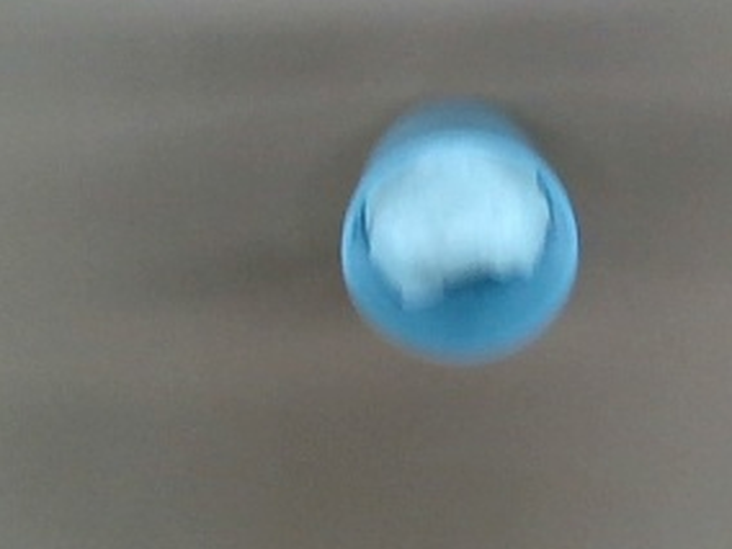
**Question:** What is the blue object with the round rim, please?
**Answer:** It looks like a cup.

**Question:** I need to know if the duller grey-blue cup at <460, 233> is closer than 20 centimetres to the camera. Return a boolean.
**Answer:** false

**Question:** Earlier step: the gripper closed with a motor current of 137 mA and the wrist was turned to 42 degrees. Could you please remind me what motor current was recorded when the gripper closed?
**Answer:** The recorded motor current was 137 mA.

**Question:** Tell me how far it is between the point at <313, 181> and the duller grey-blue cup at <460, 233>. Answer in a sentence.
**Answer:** The distance is about 8.3 centimetres.

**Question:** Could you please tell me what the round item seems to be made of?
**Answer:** It seems to be made of smooth plastic, though the blur makes it hard to be certain.

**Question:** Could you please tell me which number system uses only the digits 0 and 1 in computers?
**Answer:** Binary

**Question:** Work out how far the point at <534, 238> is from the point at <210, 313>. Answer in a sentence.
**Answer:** It comes to 16.1 centimetres.

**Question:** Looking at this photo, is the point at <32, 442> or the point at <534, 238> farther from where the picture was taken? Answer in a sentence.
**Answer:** The point at <32, 442> is the more distant one.

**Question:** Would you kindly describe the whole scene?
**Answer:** A blue, round-rimmed cup is seen from above against a plain grey-brown surface, with a pale, bright patch inside it. The picture is blurry, and nothing else stands out around the cup.

